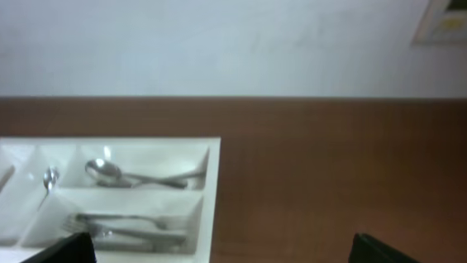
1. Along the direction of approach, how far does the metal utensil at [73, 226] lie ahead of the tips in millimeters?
Something like 257 millimetres.
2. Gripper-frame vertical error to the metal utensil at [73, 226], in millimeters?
It's 215 millimetres down.
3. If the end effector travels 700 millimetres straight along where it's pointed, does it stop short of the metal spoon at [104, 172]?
Nope
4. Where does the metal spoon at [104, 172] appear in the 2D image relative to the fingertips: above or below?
In the 2D image, the metal spoon at [104, 172] is above the fingertips.
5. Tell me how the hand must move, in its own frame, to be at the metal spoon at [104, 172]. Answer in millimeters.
The gripper should go 209 millimetres left, 169 millimetres down and 346 millimetres forward.
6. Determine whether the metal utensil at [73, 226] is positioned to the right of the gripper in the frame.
Nope
